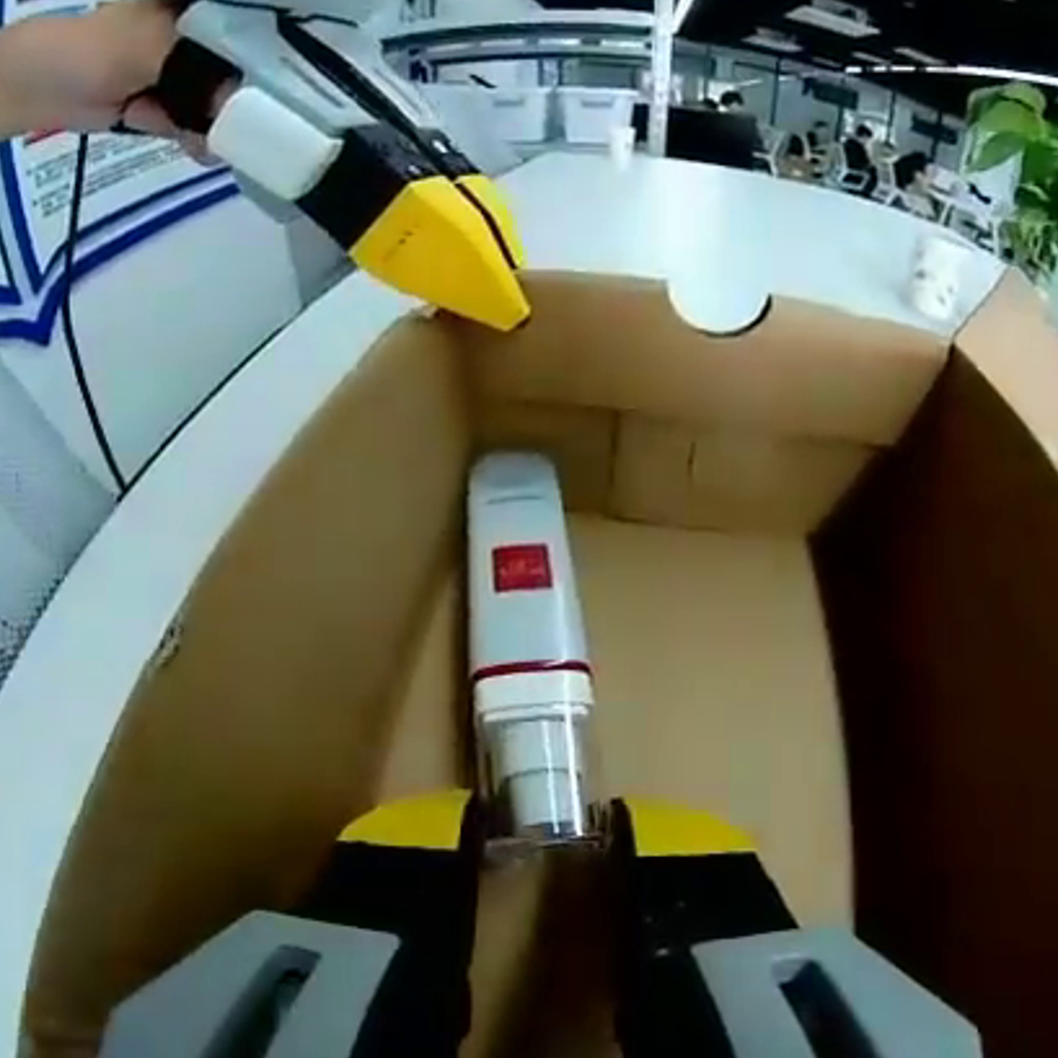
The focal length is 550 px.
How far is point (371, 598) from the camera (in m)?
0.118
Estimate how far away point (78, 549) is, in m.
0.190
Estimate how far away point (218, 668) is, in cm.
6.8
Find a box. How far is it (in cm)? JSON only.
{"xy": [898, 629], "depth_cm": 13.7}
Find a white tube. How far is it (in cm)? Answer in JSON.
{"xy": [531, 668], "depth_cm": 11.9}
